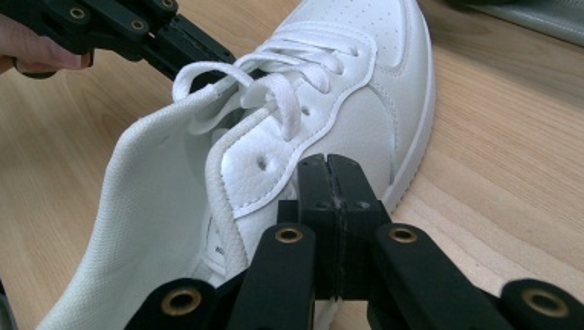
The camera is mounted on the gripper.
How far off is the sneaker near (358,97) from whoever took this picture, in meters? Roughly 0.153 meters.
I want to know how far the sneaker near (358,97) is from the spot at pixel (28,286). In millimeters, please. Roughly 252 millimeters.
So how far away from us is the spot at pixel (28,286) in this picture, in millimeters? Roughly 229 millimeters.
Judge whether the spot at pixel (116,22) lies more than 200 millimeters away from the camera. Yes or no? No.
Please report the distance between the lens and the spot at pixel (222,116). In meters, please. Roughly 0.131 meters.
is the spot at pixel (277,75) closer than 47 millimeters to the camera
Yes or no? No.
